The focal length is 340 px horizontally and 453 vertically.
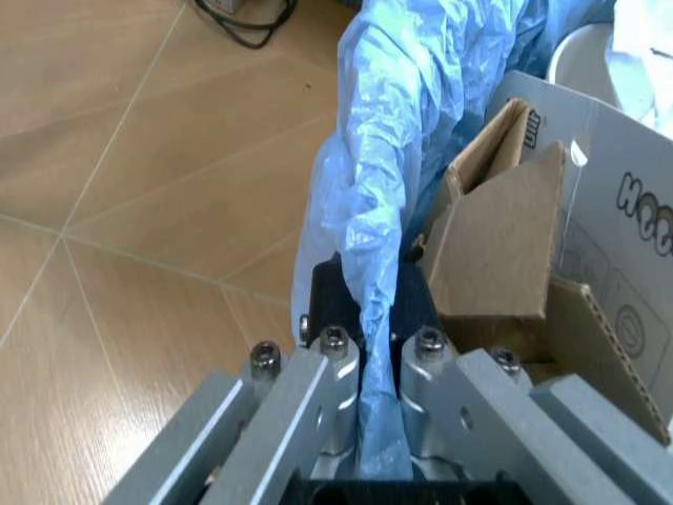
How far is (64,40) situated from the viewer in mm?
536

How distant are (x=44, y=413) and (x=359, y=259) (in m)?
0.41

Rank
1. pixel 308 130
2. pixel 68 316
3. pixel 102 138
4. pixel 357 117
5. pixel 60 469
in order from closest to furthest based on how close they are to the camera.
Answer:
pixel 357 117 < pixel 60 469 < pixel 68 316 < pixel 102 138 < pixel 308 130

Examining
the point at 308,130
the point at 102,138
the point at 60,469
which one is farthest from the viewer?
the point at 308,130

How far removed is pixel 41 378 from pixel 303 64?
0.54 metres

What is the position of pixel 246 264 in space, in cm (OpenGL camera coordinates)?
(-12.1, -1.1, -46.8)

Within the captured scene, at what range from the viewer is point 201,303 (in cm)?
43.1

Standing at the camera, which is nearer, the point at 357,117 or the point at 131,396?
the point at 357,117

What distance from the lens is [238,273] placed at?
0.46 metres

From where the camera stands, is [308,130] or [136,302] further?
[308,130]

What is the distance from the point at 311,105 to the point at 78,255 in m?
0.40

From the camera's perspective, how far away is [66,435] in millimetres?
344

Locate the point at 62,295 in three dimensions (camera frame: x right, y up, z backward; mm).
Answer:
(-316, -36, -393)

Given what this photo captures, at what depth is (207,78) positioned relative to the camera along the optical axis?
22.98 inches

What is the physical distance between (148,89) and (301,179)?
0.871 feet

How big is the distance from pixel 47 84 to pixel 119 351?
34.0 centimetres

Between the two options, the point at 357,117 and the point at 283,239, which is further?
the point at 283,239

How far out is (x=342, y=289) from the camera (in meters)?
0.11

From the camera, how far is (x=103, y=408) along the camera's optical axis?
0.36 metres

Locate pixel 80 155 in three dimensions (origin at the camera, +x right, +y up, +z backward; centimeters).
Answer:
(-35.1, 10.2, -46.7)

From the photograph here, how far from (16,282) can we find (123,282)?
0.11 metres

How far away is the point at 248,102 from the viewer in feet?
1.93

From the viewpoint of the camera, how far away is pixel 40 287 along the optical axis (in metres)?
0.39
